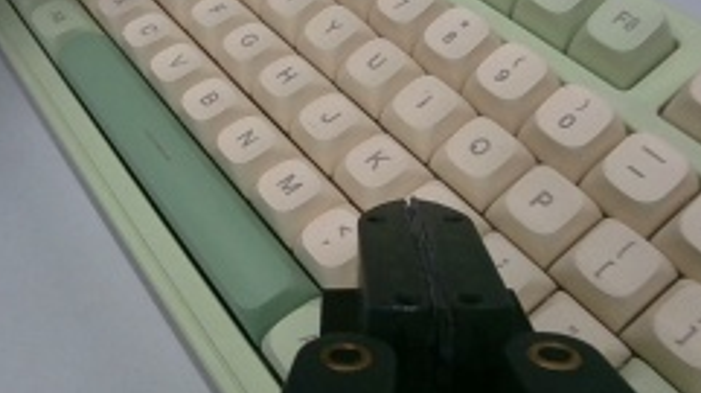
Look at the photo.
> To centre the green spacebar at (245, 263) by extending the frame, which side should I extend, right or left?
Left
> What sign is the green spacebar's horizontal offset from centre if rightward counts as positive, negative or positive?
Negative
